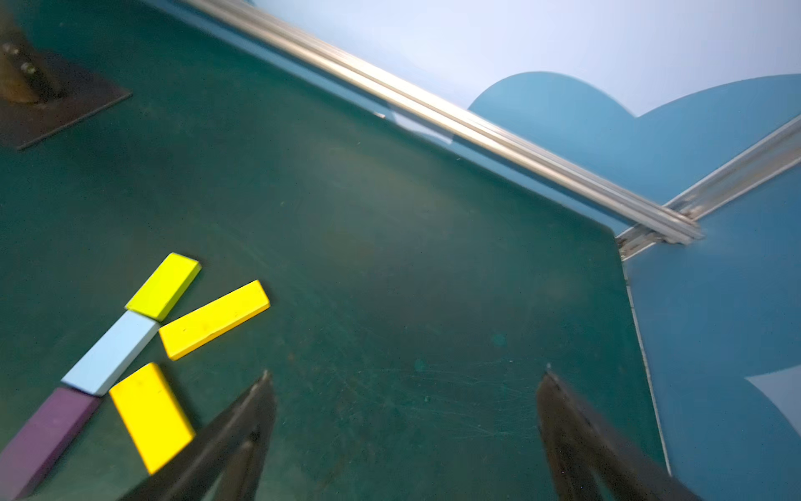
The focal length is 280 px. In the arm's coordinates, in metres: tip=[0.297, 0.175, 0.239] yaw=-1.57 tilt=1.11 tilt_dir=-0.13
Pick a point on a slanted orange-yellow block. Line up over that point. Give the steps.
Slanted orange-yellow block: pixel (187, 332)
Going straight down, the gripper lands at: (338, 439)
Gap right in the picture ≈ -0.159 m
Gap up in the picture ≈ 0.077 m
Picture right, in the arm's axes = (cos(yaw), sin(yaw)) = (cos(-1.57), sin(-1.57)) = (0.001, -1.000)
Picture up, in the arm's axes = (-sin(yaw), cos(yaw)) = (1.000, 0.001)
Move = gap right × picture right + gap up × picture up = -0.159 × (0.001, -1.000) + 0.077 × (1.000, 0.001) = (0.077, 0.159) m
New position = tip + move = (0.297, 0.175) + (0.077, 0.159) = (0.374, 0.334) m
Length of the move = √(0.077² + 0.159²) = 0.177 m
Lined up before the move (within 0.02 m)? 0.177 ≥ 0.02, so no
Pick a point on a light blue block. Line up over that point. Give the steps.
Light blue block: pixel (93, 374)
Going straight down, the gripper lands at: (338, 439)
Gap right in the picture ≈ -0.216 m
Gap up in the picture ≈ 0.037 m
Picture right, in the arm's axes = (cos(yaw), sin(yaw)) = (cos(-1.57), sin(-1.57)) = (0.001, -1.000)
Picture up, in the arm's axes = (-sin(yaw), cos(yaw)) = (1.000, 0.001)
Move = gap right × picture right + gap up × picture up = -0.216 × (0.001, -1.000) + 0.037 × (1.000, 0.001) = (0.037, 0.216) m
New position = tip + move = (0.297, 0.175) + (0.037, 0.216) = (0.334, 0.391) m
Length of the move = √(0.037² + 0.216²) = 0.219 m
Lined up before the move (within 0.02 m)? 0.219 ≥ 0.02, so no
